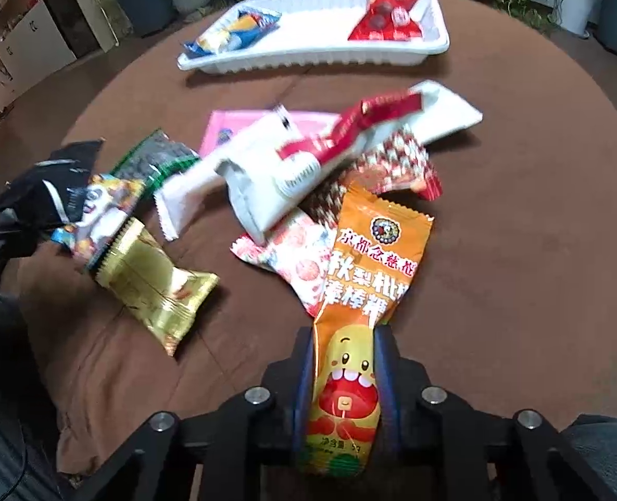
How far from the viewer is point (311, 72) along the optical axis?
9.90 inches

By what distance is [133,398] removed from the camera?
13.8 centimetres

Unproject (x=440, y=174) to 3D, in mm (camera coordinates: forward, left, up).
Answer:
(169, -76, 44)

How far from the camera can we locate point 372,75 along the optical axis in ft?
0.76

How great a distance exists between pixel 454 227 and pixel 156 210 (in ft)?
0.63

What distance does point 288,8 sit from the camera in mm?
343

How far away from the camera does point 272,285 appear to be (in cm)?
16.0

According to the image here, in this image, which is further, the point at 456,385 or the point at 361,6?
the point at 361,6

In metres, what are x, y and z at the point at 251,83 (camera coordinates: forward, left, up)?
(0.258, 0.055, 0.151)

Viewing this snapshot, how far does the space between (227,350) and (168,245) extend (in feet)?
0.28

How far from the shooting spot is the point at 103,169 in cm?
24.8

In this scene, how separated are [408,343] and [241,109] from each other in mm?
213

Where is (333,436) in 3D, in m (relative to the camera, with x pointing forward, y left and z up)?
(0.093, -0.007, -0.062)

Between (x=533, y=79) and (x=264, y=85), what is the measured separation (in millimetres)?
245

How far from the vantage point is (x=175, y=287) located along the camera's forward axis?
16.2 cm

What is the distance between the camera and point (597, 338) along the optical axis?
0.11 m

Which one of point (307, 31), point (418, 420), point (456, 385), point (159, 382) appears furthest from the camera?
point (307, 31)

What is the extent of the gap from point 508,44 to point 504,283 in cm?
28.5

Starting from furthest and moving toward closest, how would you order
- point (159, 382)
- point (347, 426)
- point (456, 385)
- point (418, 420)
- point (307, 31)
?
point (307, 31), point (159, 382), point (456, 385), point (347, 426), point (418, 420)

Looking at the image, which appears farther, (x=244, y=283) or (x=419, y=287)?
(x=244, y=283)

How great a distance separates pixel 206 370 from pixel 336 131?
14.5 cm

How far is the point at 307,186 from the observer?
0.552 feet

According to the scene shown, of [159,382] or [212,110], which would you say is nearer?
[159,382]
